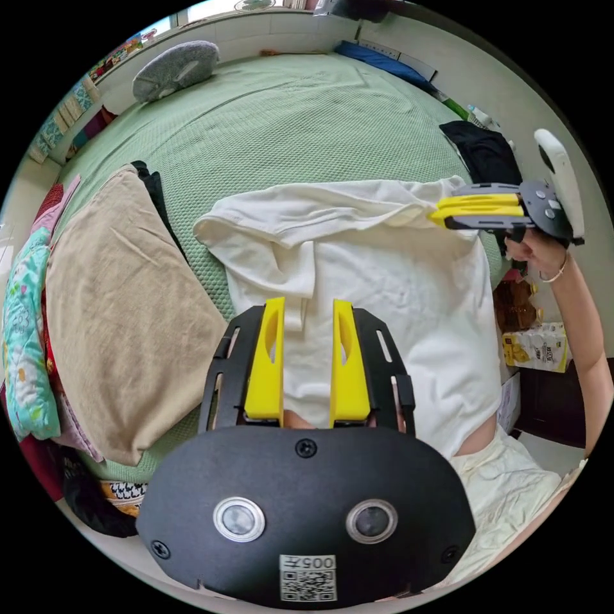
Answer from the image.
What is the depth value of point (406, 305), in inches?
8.6 in from the camera.
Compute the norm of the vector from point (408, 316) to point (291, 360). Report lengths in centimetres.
~16.1 cm
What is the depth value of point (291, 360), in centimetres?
It's 20.6 cm away.
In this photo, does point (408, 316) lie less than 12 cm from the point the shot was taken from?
Nope.
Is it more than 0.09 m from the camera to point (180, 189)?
Yep.
